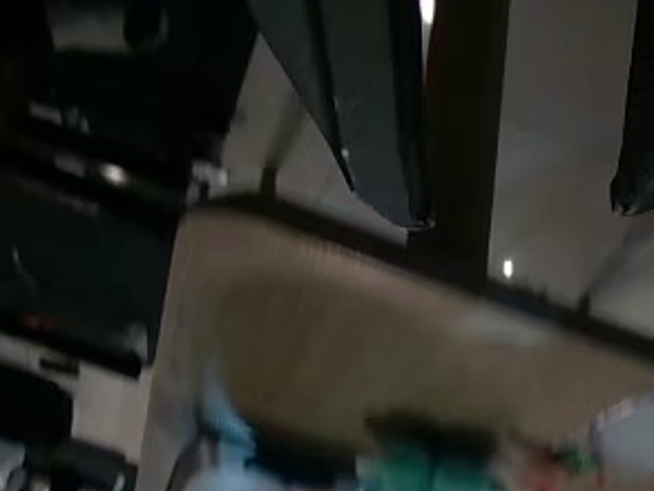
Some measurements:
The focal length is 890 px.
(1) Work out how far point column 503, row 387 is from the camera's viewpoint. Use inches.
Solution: 17 inches, roughly.
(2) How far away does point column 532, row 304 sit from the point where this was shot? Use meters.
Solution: Its depth is about 0.36 meters.
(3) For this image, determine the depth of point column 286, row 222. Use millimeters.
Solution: It's 347 millimeters away.
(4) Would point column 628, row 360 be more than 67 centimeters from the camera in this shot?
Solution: no
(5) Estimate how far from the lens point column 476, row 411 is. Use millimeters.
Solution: Somewhere near 456 millimeters.
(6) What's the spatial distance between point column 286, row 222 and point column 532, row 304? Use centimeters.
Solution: It's about 11 centimeters.
